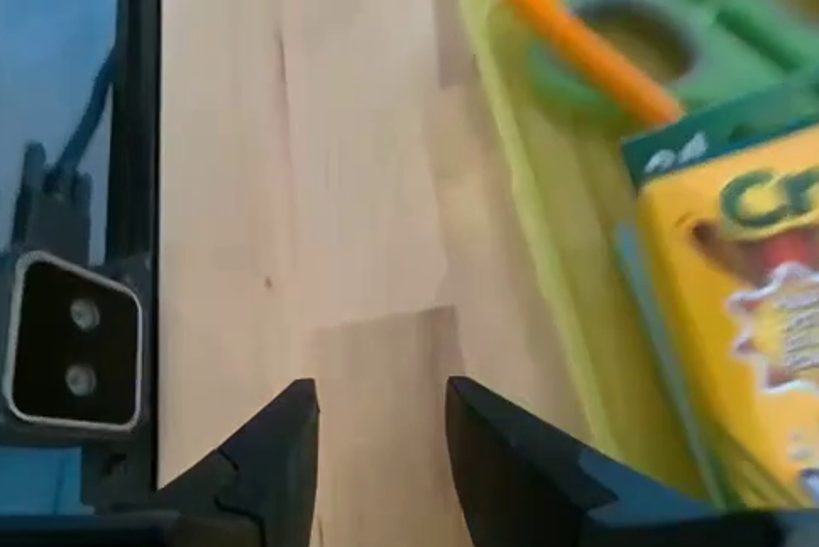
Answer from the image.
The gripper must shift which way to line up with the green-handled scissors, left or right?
right
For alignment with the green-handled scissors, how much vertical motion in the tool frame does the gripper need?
up by 7.0 cm
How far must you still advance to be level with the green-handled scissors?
about 5.9 cm
